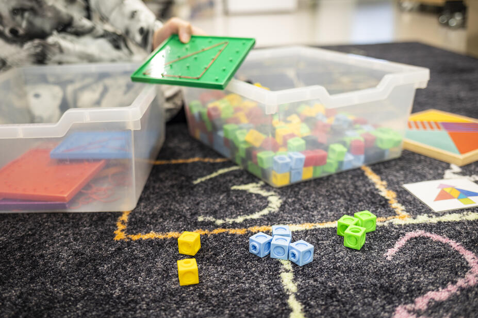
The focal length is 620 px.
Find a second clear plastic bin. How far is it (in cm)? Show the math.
Position in the image: (307, 112)
Edges: (189, 125), (412, 102)
Apparent size = sqrt((412 - 189)**2 + (125 - 102)**2) = 224 px
True size ~ 32.9 cm
Distance = focal length * true size / apparent size = 620 * 32.9 / 224 = 91.1 cm
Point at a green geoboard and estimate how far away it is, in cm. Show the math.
Position in the image: (195, 62)
Edges: (133, 73), (251, 47)
Apparent size = sqrt((251 - 133)**2 + (73 - 47)**2) = 121 px
True size ~ 17.5 cm
Distance = focal length * true size / apparent size = 620 * 17.5 / 121 = 89.7 cm
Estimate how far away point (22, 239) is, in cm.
76.7
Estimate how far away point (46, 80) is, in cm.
99.9
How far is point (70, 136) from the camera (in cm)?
79.1
